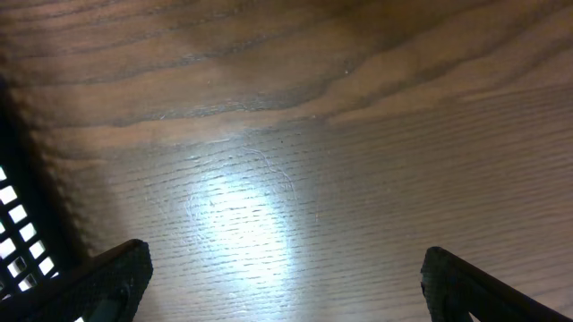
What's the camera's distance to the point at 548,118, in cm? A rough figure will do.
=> 17 centimeters, roughly.
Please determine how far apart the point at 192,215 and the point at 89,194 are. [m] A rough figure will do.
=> Roughly 0.07 meters in a straight line.
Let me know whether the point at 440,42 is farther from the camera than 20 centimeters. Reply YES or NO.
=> NO
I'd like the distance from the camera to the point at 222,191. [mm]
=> About 188 millimeters from the camera.
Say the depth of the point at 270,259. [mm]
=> Approximately 205 millimeters.
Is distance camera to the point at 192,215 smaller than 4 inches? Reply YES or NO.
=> NO
